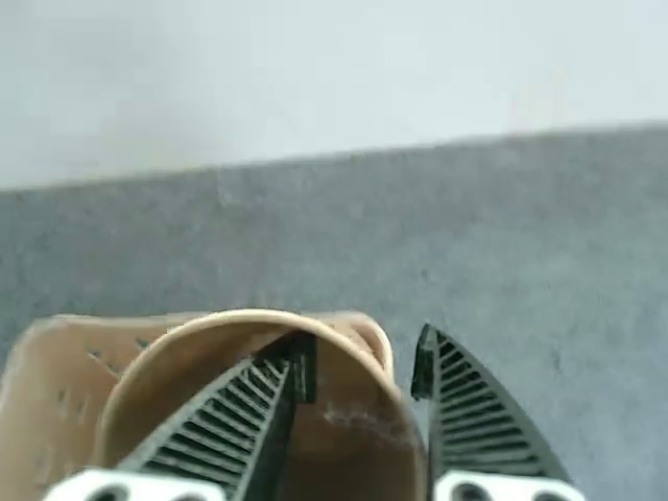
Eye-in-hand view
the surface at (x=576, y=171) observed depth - 44.2 centimeters
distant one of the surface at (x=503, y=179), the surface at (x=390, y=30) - The surface at (x=503, y=179)
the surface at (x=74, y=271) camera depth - 40.0 centimeters
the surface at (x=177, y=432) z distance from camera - 8.7 centimeters
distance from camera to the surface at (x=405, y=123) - 44.3 centimeters
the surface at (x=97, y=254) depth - 41.0 centimeters
